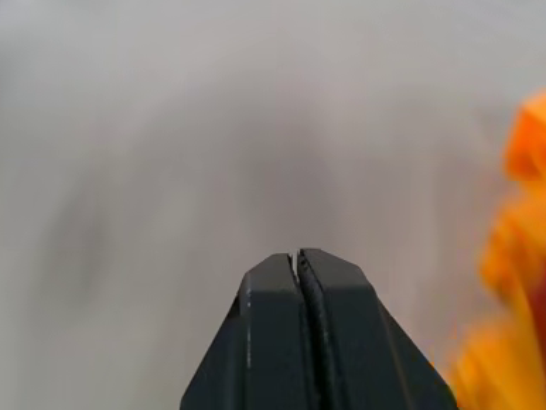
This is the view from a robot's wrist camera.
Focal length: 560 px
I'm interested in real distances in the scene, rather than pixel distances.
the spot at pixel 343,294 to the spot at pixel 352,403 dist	16 mm.
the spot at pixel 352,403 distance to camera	60 mm.
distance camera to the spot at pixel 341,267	81 mm.
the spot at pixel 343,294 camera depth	73 mm.
